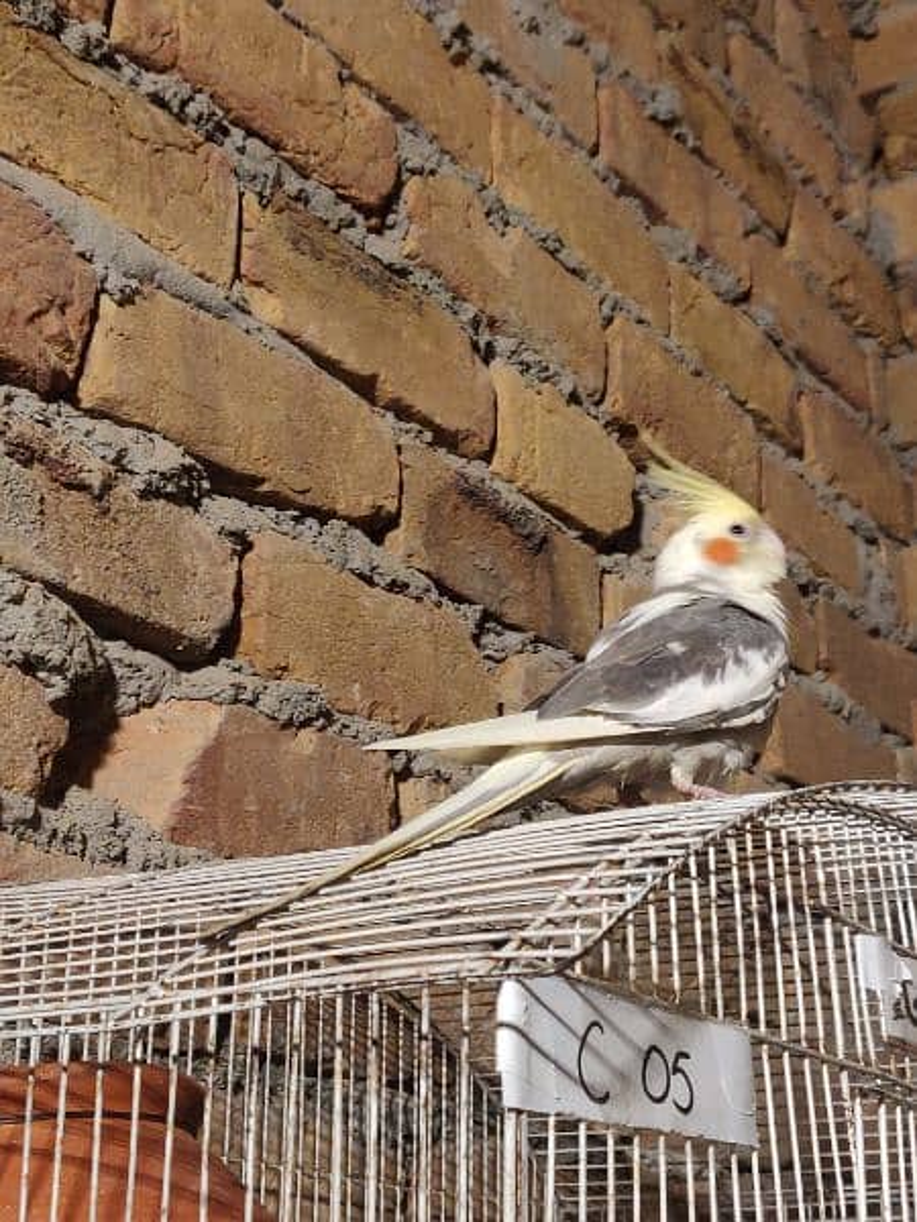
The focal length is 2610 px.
estimated depth of the brown brick at column 227, row 414 - 1.28 metres.
straight-line distance the brown brick at column 227, row 414 to the white label at column 622, row 1062 - 0.51 metres.
distance from camera to the bird at column 628, row 687 - 1.24 metres.
the white label at column 622, row 1062 camera depth - 0.87 metres.
